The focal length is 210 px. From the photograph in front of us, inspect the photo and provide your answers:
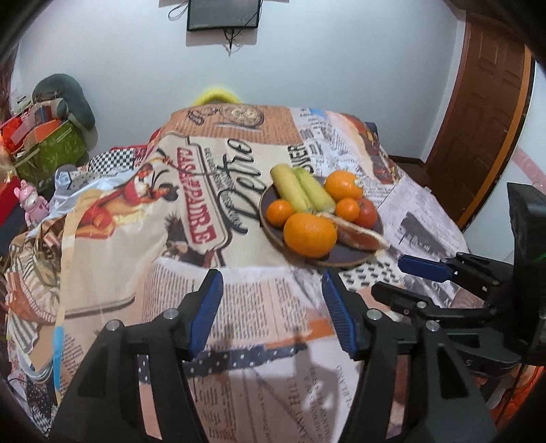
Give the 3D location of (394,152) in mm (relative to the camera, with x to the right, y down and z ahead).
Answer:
(1193, -667, 1757)

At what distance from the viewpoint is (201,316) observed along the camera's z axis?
0.266 feet

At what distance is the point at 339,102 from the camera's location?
1300mm

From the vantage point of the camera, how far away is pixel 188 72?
945mm

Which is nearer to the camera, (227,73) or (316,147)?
(316,147)

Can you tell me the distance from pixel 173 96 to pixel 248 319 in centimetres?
133.5

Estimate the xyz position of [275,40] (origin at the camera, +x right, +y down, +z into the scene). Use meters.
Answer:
(0.012, -1.077, 0.912)

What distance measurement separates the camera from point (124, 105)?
3.082 ft

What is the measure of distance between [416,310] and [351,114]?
162.7cm

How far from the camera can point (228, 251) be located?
0.26 m

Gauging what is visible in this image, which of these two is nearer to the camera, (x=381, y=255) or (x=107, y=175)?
(x=381, y=255)

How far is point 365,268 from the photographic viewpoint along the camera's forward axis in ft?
0.85

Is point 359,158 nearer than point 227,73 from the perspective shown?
Yes

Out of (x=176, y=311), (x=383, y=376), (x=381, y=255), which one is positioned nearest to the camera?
(x=383, y=376)

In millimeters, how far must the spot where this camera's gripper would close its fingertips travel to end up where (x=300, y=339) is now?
109

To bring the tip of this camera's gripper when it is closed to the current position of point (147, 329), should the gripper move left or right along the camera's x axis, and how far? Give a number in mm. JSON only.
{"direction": "left", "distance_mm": 50}

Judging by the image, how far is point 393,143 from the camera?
5.485 feet

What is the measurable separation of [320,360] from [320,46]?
1.50 m

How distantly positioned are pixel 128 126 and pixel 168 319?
4.924ft

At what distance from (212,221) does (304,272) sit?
14.7 cm

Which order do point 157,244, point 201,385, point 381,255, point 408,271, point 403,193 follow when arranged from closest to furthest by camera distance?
point 201,385
point 408,271
point 157,244
point 381,255
point 403,193

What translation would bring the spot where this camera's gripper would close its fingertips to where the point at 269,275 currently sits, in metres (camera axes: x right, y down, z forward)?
(-0.005, 0.032, 0.114)

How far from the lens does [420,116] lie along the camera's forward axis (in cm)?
146.4

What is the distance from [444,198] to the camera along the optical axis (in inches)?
61.52

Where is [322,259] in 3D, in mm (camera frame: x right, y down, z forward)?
(61, 50, 253)

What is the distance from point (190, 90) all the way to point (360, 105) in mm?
1221

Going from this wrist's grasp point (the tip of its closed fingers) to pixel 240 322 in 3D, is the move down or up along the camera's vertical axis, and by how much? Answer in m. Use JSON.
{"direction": "down", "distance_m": 0.072}
